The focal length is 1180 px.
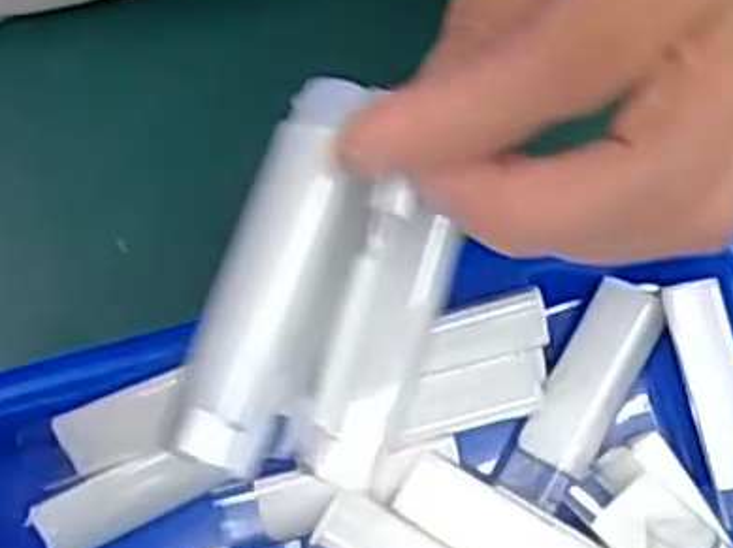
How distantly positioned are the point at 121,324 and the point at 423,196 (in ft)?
0.54

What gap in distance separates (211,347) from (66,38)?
7.10 inches

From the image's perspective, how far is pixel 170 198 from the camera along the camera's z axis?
0.36m

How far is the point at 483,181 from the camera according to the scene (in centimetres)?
20.4

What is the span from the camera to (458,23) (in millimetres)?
222

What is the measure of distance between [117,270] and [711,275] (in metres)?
0.17

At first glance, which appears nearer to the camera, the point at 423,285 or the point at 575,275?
the point at 423,285

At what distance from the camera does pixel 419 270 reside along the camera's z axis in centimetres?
22.5

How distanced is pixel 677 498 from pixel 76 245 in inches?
7.39

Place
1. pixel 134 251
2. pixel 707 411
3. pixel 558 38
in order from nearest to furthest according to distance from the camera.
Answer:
1. pixel 558 38
2. pixel 707 411
3. pixel 134 251

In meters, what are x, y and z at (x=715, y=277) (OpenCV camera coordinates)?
(0.095, 0.001, 0.321)

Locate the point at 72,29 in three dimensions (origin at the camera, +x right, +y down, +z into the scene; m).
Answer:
(-0.091, -0.076, 0.365)

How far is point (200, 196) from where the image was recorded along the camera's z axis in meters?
0.36

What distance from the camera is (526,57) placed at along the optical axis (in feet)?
0.63

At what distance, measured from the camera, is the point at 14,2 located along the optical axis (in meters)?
0.35

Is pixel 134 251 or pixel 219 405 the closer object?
pixel 219 405

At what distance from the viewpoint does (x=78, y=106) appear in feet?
1.19

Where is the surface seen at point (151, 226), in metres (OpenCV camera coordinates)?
(-0.065, -0.014, 0.359)

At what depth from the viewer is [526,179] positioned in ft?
0.66

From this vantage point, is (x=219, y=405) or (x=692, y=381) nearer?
(x=219, y=405)

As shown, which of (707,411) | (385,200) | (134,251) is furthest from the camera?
(134,251)

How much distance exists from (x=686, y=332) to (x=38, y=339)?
18.7 centimetres

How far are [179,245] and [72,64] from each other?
2.58 inches
